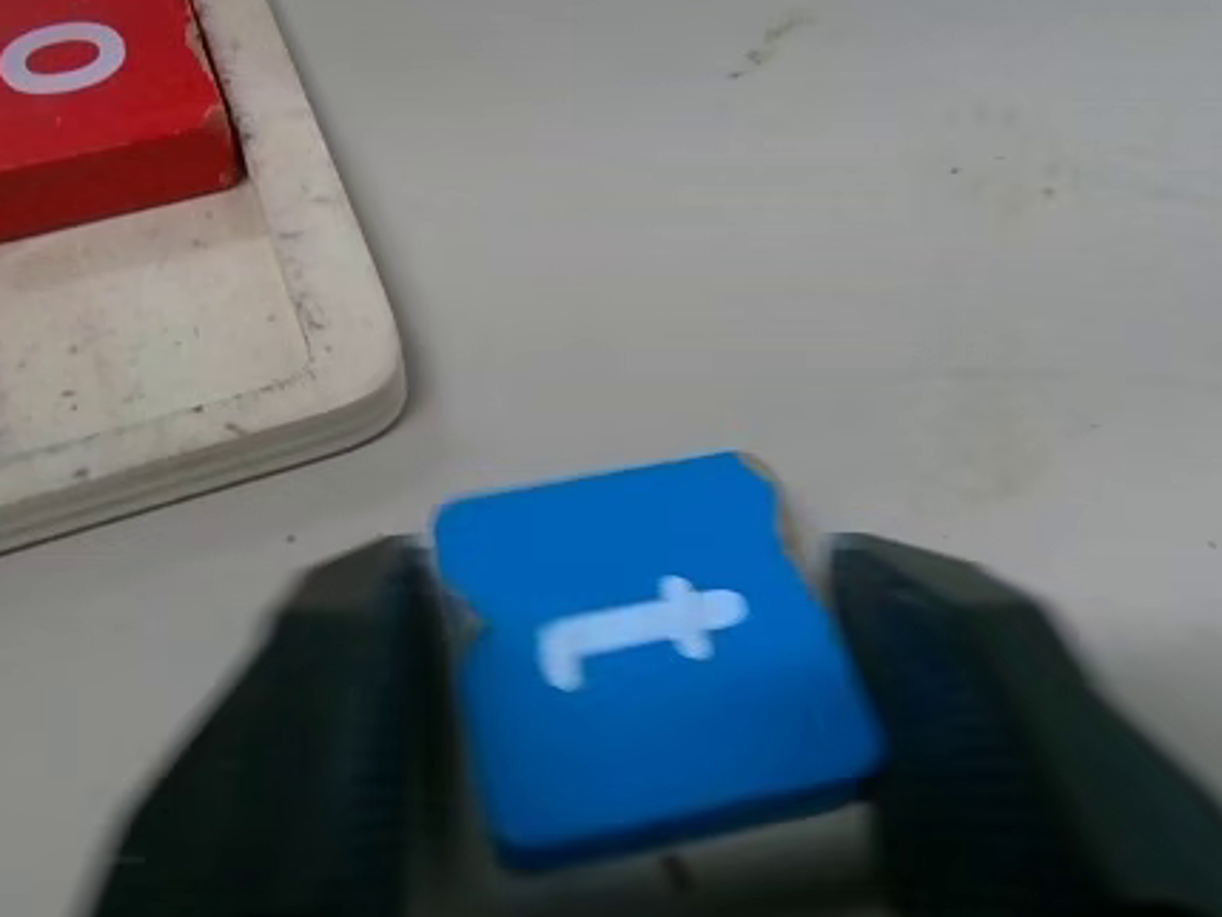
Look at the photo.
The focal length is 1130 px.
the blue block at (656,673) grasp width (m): 0.031
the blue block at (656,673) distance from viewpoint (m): 0.090
